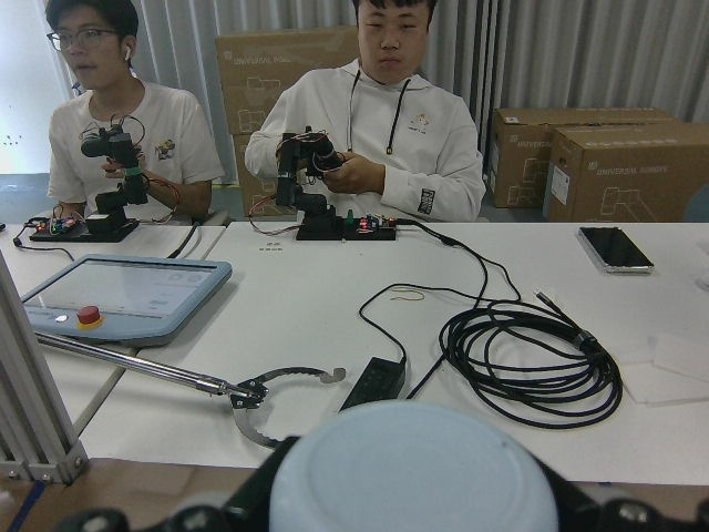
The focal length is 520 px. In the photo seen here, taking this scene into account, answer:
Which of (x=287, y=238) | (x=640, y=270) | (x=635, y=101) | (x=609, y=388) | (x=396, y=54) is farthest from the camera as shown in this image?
(x=635, y=101)

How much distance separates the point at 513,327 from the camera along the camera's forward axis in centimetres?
73.8

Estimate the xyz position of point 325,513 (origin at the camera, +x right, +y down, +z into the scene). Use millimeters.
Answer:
(-6, 49, 103)

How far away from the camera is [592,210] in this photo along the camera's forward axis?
96.96 inches

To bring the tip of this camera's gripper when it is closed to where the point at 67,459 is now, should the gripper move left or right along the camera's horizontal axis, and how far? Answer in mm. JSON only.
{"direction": "left", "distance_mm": 258}

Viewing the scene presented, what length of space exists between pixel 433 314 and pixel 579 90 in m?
2.767

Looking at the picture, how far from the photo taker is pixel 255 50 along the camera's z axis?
8.486 feet

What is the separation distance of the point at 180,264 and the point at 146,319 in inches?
6.39

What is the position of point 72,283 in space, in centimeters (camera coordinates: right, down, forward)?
(-46.8, 2.8, 84.7)

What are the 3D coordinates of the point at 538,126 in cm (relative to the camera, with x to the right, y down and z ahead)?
(95.6, -73.1, 270.6)

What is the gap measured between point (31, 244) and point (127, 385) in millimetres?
556

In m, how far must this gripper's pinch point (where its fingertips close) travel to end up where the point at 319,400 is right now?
0.486

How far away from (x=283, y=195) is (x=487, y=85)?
237.9 cm

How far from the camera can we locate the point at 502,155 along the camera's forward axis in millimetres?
2828

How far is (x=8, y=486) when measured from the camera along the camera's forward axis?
0.441m

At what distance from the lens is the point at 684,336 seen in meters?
0.711

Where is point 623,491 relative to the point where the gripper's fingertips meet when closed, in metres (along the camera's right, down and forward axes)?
(0.205, 0.126, 0.258)

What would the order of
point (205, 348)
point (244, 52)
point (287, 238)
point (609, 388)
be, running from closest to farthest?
point (609, 388)
point (205, 348)
point (287, 238)
point (244, 52)

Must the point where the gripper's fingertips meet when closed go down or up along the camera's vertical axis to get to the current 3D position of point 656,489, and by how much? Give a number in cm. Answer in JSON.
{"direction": "down", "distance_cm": 12.5}

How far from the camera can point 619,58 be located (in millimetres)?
2929

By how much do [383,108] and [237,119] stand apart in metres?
1.647

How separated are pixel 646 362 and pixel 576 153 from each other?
196.7 cm

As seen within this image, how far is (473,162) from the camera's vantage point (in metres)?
1.339

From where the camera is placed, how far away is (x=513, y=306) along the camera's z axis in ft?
2.582

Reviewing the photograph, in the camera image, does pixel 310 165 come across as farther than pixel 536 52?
No

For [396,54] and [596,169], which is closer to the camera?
[396,54]

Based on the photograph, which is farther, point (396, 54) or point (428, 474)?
point (396, 54)
